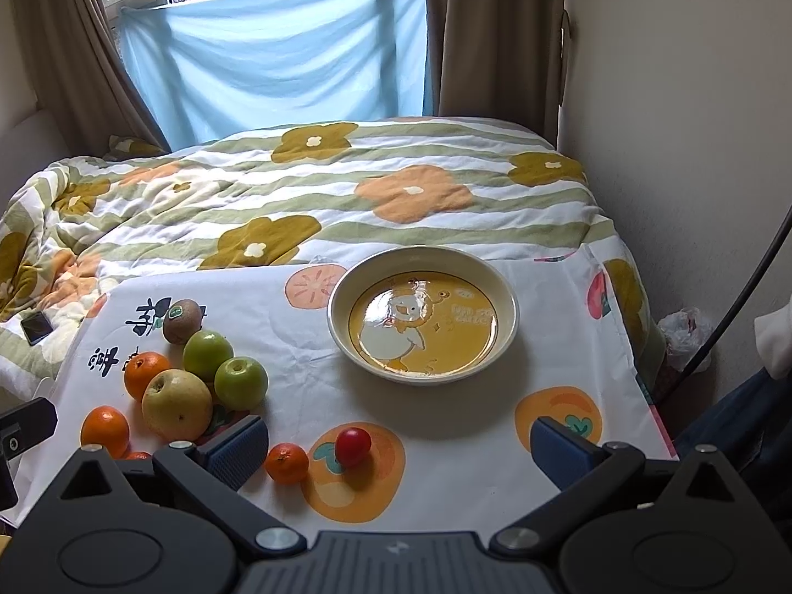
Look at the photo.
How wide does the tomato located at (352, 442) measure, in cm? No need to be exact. Approximately 3 centimeters.
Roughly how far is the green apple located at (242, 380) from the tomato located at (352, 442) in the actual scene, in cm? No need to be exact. About 12 centimeters apart.
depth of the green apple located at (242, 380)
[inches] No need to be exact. Estimated at 14 inches.
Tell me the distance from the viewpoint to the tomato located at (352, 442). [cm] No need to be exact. Somewhere near 33 centimeters.
